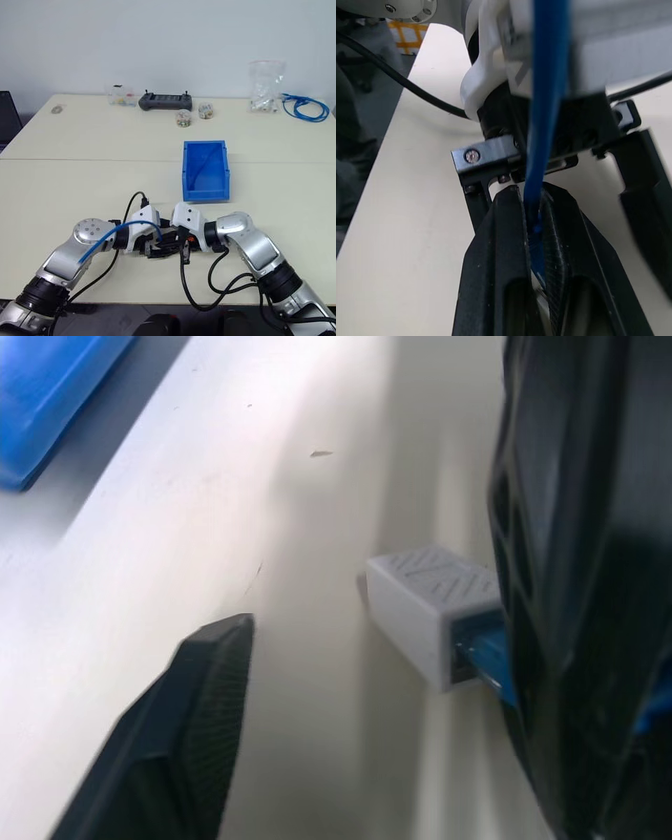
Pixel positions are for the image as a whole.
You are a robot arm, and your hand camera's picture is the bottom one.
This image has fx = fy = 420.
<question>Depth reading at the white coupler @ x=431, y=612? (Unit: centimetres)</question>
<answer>8.1 centimetres.</answer>
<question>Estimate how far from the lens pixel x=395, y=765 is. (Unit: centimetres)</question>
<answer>8.6 centimetres.</answer>
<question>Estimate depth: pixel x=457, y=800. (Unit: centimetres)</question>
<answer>8.4 centimetres.</answer>
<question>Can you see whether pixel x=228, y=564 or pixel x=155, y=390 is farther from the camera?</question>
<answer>Pixel x=155, y=390.</answer>
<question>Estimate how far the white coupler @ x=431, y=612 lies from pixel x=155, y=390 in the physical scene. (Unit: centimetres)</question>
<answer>12.8 centimetres.</answer>
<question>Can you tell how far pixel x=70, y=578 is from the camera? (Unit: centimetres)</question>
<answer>11.0 centimetres.</answer>
